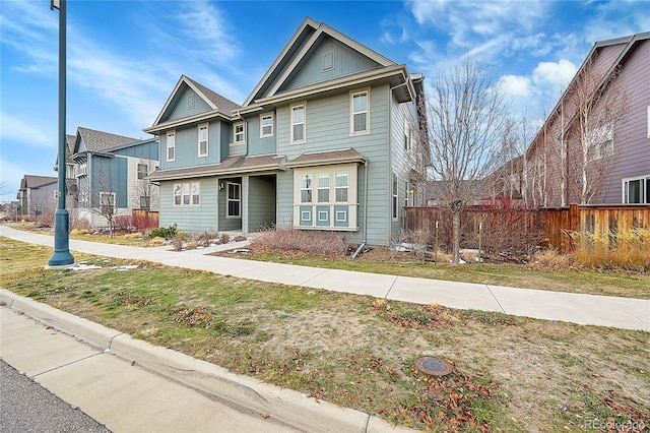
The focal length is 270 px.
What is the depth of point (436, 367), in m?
2.814
